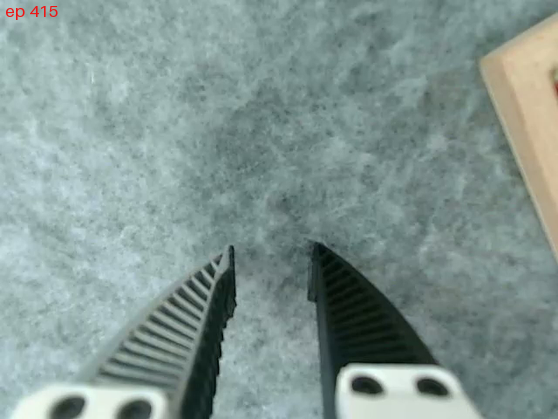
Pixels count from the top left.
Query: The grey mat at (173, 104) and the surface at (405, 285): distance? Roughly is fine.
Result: About 3 in.
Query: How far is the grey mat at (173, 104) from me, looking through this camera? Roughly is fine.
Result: The camera is 4 in from the grey mat at (173, 104).
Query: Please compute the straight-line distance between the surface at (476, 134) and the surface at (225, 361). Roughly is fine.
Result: It's about 4 in.
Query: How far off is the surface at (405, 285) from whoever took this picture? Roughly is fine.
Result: The surface at (405, 285) sits about 5 in away.
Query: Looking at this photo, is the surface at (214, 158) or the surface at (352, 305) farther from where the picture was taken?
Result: That's the surface at (214, 158).
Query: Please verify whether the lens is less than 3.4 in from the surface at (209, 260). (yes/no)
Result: no
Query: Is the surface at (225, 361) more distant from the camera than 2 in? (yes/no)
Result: yes
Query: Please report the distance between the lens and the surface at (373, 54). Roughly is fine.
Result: Estimated at 4 in.
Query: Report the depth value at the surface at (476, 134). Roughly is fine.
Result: Approximately 4 in.
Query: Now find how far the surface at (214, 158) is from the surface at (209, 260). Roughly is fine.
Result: Roughly 1 in.
